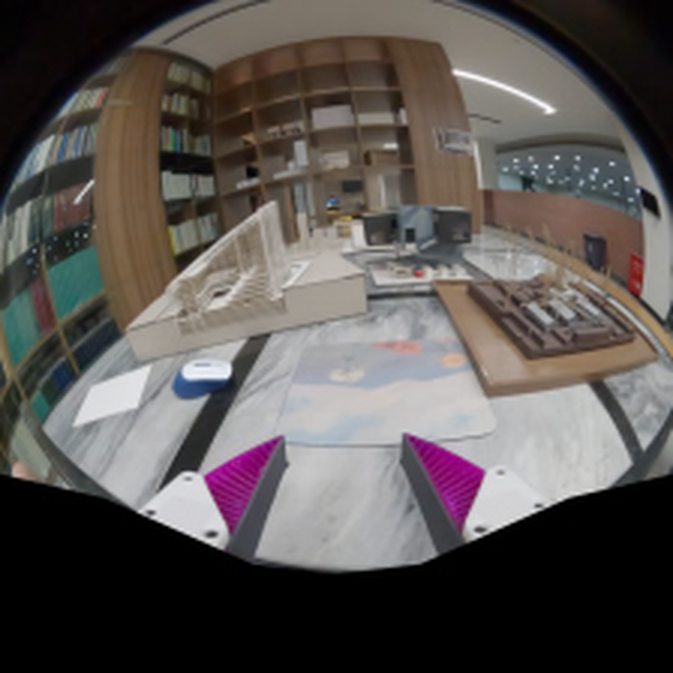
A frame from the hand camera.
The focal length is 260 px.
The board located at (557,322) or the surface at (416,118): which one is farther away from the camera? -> the surface at (416,118)
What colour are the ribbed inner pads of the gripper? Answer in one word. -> Magenta
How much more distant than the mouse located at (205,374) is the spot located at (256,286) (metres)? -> roughly 0.115 m
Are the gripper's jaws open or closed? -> The gripper's jaws are open, with a gap between them.
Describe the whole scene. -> A gripper reaches over a marble-patterned table that holds a computer mouse, a mouse pad, a white sheet and two architectural-looking models. Behind it are tall wooden shelves, with many books on the left and more open compartments in the middle. Dark monitor-like objects stand farther back, and a bright strip light runs along the ceiling.
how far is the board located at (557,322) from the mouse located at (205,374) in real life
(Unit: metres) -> roughly 0.602 m
